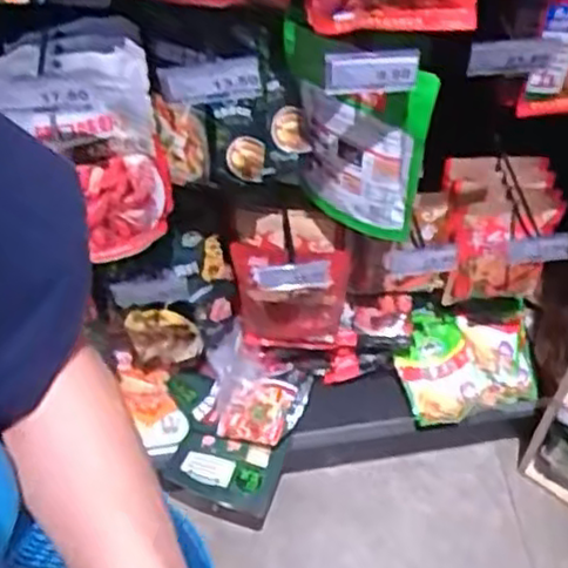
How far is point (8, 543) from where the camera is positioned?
40.1 cm

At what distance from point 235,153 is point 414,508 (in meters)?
0.832

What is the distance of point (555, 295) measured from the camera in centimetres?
167.9

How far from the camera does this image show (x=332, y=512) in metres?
1.547

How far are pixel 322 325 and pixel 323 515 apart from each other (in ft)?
1.477

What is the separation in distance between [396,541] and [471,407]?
1.011 ft

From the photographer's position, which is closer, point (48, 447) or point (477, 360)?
point (48, 447)

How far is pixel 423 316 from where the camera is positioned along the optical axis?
59.81 inches

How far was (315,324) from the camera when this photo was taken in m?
1.326

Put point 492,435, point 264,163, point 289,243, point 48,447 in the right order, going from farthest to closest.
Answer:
point 492,435 > point 289,243 > point 264,163 > point 48,447

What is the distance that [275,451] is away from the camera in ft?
4.539

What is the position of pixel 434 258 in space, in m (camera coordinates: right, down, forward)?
(0.226, -0.036, 1.151)

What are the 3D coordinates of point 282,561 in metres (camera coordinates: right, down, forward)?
(0.000, 0.535, 1.499)

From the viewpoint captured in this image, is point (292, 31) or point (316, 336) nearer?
point (292, 31)

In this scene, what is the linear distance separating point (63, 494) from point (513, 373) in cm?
122.7

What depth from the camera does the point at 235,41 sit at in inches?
40.20

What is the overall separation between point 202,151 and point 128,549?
2.629ft

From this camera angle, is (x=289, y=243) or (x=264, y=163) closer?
(x=264, y=163)

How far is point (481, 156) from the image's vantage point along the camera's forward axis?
4.324ft

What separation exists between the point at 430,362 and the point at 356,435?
0.654 ft

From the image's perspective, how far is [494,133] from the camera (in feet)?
4.111

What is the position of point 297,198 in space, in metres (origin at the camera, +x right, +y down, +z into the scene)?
(0.025, -0.129, 1.223)

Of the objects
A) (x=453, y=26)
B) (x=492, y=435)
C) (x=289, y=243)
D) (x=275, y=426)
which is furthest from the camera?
(x=492, y=435)
